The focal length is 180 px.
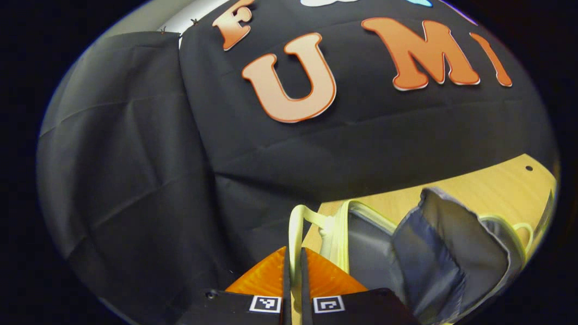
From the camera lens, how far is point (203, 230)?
58.7 cm

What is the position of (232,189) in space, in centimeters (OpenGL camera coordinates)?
(-24.6, -13.1, -70.7)

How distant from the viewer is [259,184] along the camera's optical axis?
70.0cm

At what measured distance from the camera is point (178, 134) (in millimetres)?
581

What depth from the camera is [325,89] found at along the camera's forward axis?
472 mm

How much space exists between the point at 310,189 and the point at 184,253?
58.5cm

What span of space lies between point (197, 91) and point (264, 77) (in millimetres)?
310

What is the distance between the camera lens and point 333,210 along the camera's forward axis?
25.02 inches

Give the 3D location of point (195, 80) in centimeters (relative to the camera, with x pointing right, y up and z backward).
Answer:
(-39.4, 39.8, -57.1)

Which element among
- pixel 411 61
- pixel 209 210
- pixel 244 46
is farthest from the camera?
pixel 209 210

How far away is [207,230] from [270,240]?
28.6 centimetres

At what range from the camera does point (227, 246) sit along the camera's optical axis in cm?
65.6

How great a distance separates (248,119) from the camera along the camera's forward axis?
0.586m

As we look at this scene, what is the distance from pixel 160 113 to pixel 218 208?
1.703 ft

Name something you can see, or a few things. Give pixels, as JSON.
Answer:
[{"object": "light wooden table", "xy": [492, 186]}, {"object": "pale yellow-green strap handle", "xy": [293, 230]}]

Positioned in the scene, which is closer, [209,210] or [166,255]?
[166,255]

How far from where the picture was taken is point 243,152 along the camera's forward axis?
0.648 meters

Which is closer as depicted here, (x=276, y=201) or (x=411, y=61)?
(x=411, y=61)
